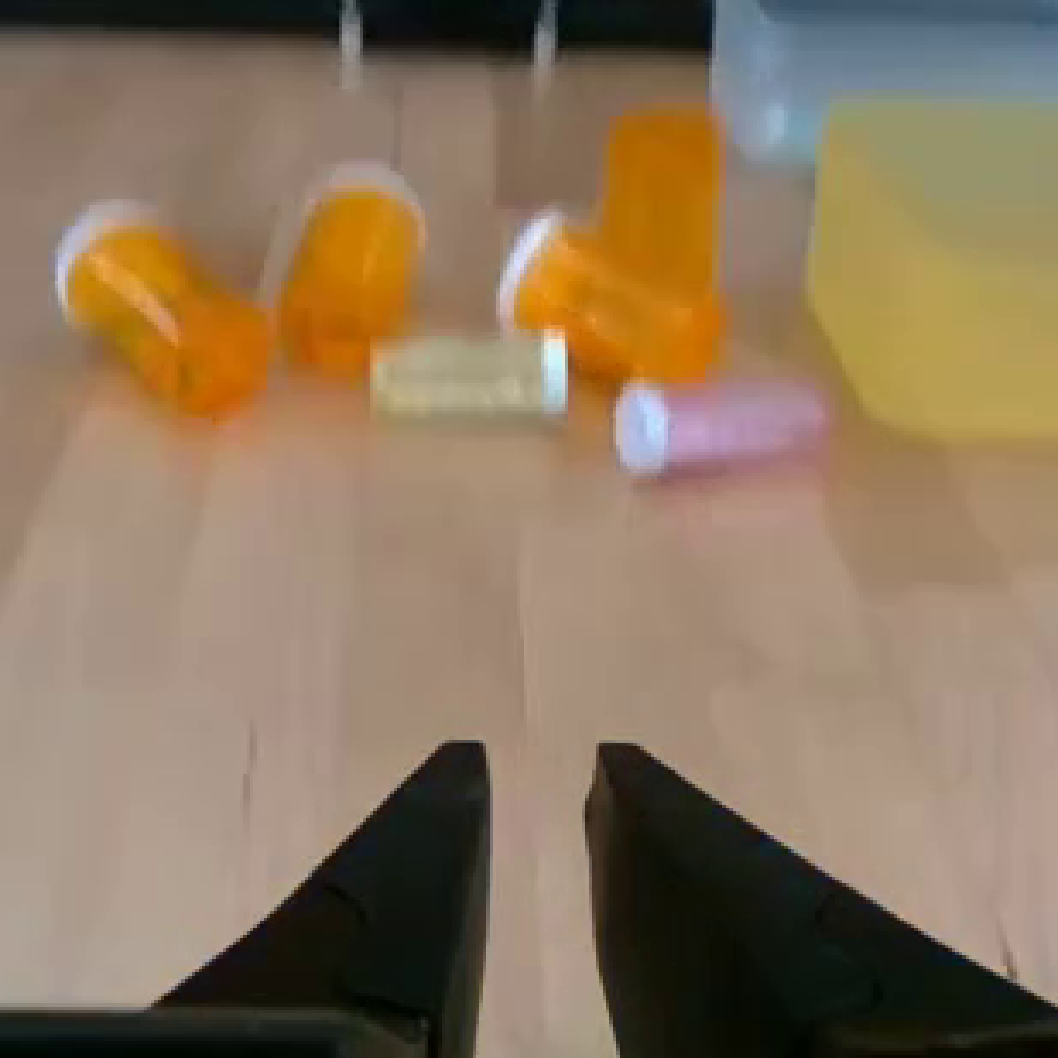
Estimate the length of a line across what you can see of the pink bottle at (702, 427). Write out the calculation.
True size ≈ 6.8 cm
Edge pixels: (614, 427), (826, 427)
Apparent size = 826 − 614 = 212 px
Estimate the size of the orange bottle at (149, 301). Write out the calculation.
True size ≈ 8.2 cm
Edge pixels: (69, 228), (252, 394)
Apparent size = √((252 − 69)² + (394 − 228)²) = 247 px
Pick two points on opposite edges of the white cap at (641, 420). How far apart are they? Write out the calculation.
True size ≈ 2.9 cm
Edge pixels: (641, 381), (641, 474)
Apparent size = 474 − 381 = 93 px
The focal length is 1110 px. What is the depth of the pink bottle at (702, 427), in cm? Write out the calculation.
Depth = focal length × true size ÷ apparent size = 1110 × 6.8 ÷ 212 = 35.6 cm
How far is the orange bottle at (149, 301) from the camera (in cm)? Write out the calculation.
Depth = focal length × true size ÷ apparent size = 1110 × 8.2 ÷ 247 = 36.9 cm
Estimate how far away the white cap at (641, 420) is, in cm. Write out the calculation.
Depth = focal length × true size ÷ apparent size = 1110 × 2.9 ÷ 93 = 34.6 cm
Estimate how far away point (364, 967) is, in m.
0.063
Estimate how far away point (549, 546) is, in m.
0.325
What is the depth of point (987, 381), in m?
0.348
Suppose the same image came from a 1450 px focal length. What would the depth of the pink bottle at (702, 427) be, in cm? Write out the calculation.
Depth = focal length × true size ÷ apparent size = 1450 × 6.8 ÷ 212 = 46.5 cm
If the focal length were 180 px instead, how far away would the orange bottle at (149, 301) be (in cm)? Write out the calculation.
Depth = focal length × true size ÷ apparent size = 180 × 8.2 ÷ 247 = 6.0 cm
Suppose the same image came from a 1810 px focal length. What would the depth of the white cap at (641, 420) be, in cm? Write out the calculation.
Depth = focal length × true size ÷ apparent size = 1810 × 2.9 ÷ 93 = 56.4 cm
